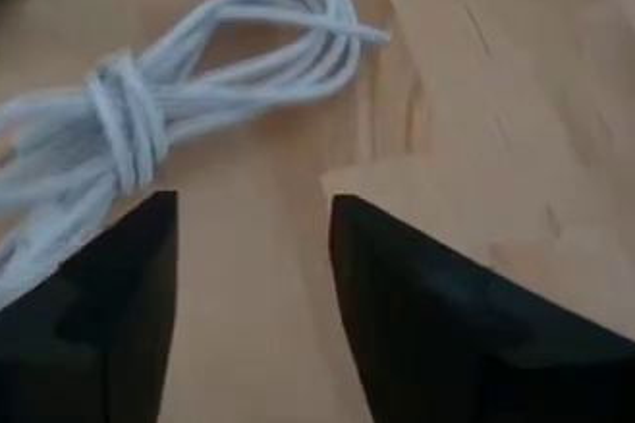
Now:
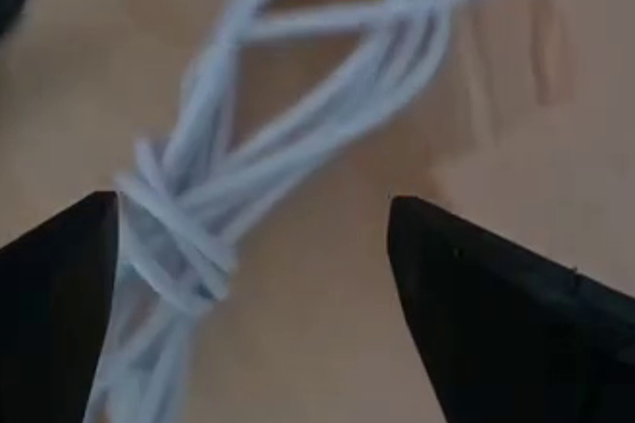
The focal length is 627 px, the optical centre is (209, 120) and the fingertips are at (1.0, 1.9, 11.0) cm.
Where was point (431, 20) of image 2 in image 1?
[349, 44]
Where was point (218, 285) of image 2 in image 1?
[148, 168]
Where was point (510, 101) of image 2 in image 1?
[385, 144]
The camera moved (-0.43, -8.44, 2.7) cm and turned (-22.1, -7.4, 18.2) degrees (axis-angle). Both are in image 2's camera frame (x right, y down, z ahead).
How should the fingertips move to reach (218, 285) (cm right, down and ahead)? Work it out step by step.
Match in image 1: (148, 168)
Lens distortion: small
With the camera's turn undone = (148, 168) rotated by (22.1, 7.4, -18.2) degrees = (207, -72)
Disparity in y = -72 - 285 = -357 px
Pixels from centre = -72 - 120 = -192 px
Depth = (focal length * move down - pixels from centre * move ahead) / disparity = (627 * (-8.44) - (-192) * 2.7) / (-357) = (-5291.88 - (-518.4)) / (-357) = -4773.48 / (-357) = 13.4 cm
Right of the camera = (x - centre x) * depth / focal length = (218 - 209) * 13.4 / 627 = 0.2 cm
Down from the camera = (y - centre y) * depth / focal length = (285 - 120) * 13.4 / 627 = 3.5 cm
From the fingertips = (right, down, depth) - fingertips = (0.2, 3.5, 13.4) - (1.0, 1.9, 11.0) = (-0.8, 1.6, 2.4) cm
Would closing now pinch that exact spot? no
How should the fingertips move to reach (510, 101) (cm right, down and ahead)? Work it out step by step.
Match in image 1: (385, 144)
Lens distortion: small
With the camera's turn undone = (385, 144) rotated by (22.1, 7.4, -18.2) degrees = (451, -189)
Disparity in y = -189 - 101 = -290 px
Pixels from centre = -189 - 120 = -309 px
Depth = (focal length * move down - pixels from centre * move ahead) / disparity = (627 * (-8.44) - (-309) * 2.7) / (-290) = (-5291.88 - (-834.3)) / (-290) = -4457.58 / (-290) = 15.4 cm
Right of the camera = (x - centre x) * depth / focal length = (510 - 209) * 15.4 / 627 = 7.4 cm
Down from the camera = (y - centre y) * depth / focal length = (101 - 120) * 15.4 / 627 = -0.5 cm
From the fingertips = (right, down, depth) - fingertips = (7.4, -0.5, 15.4) - (1.0, 1.9, 11.0) = (6.4, -2.4, 4.4) cm
Would closing now pinch that exact spot? no
